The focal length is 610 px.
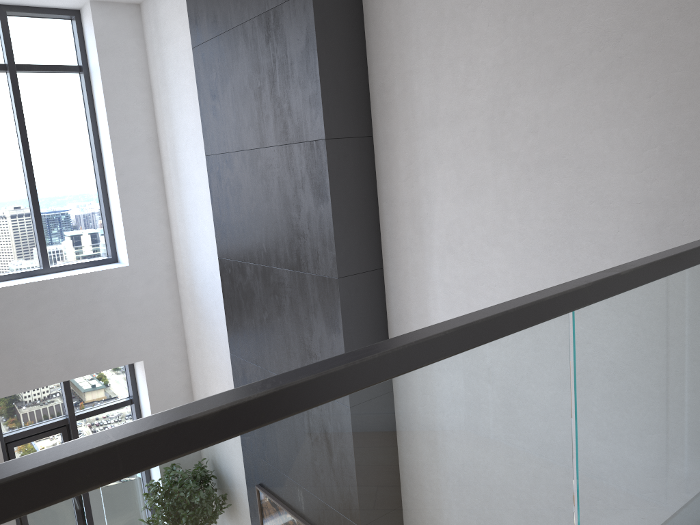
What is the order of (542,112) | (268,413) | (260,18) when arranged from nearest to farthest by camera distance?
1. (268,413)
2. (542,112)
3. (260,18)

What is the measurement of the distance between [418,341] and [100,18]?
553 centimetres

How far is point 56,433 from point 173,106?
3.35 m

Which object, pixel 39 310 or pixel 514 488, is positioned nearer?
pixel 514 488

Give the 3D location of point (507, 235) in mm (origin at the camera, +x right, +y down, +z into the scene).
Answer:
(701, -120, 2697)

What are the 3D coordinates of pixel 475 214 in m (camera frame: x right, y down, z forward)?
(0.58, -0.22, 2.82)

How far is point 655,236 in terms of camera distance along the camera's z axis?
2.17 m

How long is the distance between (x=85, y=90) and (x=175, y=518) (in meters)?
5.79

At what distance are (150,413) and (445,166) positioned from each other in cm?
445

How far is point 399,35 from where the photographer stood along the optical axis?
3022mm

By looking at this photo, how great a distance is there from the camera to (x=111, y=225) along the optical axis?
5983mm

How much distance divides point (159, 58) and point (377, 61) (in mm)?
3077

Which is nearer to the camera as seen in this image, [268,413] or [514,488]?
[268,413]

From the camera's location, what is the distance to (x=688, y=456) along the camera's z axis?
1.74 m

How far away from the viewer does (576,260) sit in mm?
2440

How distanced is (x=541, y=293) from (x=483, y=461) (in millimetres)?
361

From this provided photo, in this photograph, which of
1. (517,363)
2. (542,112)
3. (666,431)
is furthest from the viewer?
(542,112)

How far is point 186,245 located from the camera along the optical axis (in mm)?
5745

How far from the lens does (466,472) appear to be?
1.16 metres

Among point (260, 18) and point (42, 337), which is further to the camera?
point (42, 337)

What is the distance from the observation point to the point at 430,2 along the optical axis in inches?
111

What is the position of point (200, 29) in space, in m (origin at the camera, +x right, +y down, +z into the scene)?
(-1.00, -1.56, 4.04)

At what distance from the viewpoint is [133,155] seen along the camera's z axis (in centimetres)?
573
